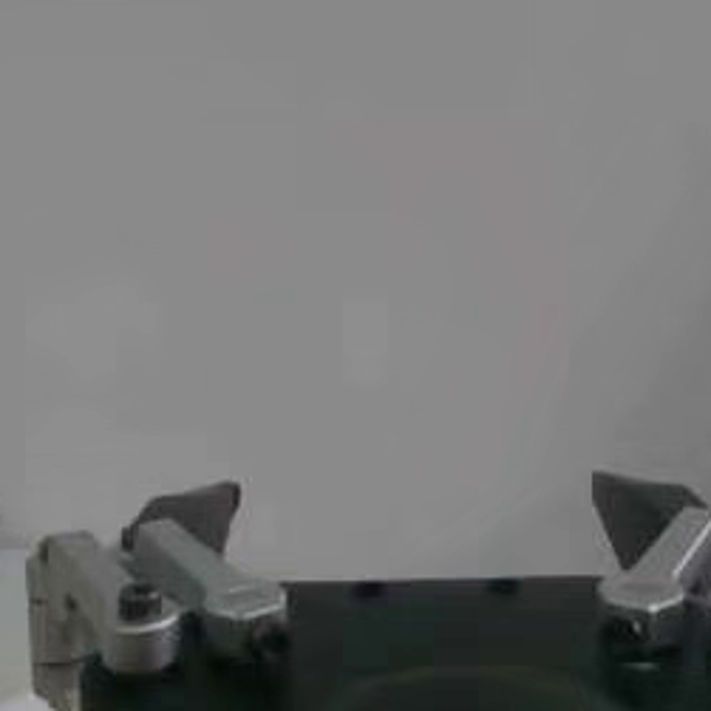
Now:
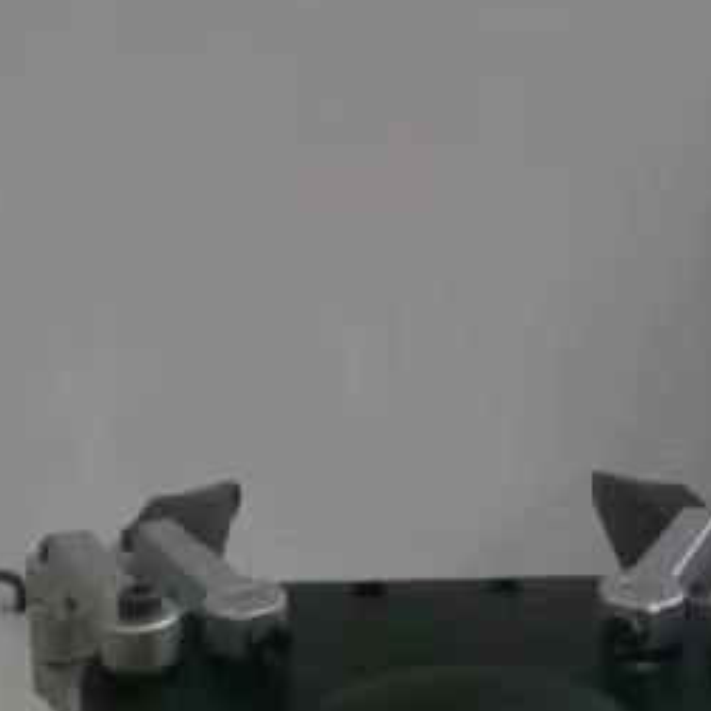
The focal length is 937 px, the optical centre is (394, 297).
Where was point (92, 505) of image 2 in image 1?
[72, 445]
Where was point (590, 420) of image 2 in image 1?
[590, 437]
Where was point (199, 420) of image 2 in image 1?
[194, 375]
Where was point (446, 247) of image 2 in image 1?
[469, 239]
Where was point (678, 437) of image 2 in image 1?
[677, 469]
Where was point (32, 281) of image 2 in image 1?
[48, 209]
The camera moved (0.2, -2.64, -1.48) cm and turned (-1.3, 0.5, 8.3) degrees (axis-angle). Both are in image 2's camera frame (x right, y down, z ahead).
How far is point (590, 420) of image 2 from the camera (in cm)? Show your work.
Match in image 1: (590, 437)
Lens distortion: small
Corrected for the turn = (590, 437) rotated by (1.3, -0.5, -8.3) degrees = (598, 386)
Parallax in y = 386 - 420 = -34 px
Pixels from centre = 386 - 297 = 89 px
Depth = (focal length * move down - pixels from centre * move ahead) / parallax = (937 * (-2.64) - 89 * (-1.48)) / (-34) = (-2473.68 - (-131.72)) / (-34) = -2341.96 / (-34) = 68.9 cm
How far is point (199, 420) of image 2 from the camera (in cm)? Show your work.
Match in image 1: (194, 375)
Lens distortion: small
Corrected for the turn = (194, 375) rotated by (1.3, -0.5, -8.3) degrees = (198, 382)
Parallax in y = 382 - 420 = -38 px
Pixels from centre = 382 - 297 = 85 px
Depth = (focal length * move down - pixels from centre * move ahead) / parallax = (937 * (-2.64) - 85 * (-1.48)) / (-38) = (-2473.68 - (-125.8)) / (-38) = -2347.88 / (-38) = 61.8 cm
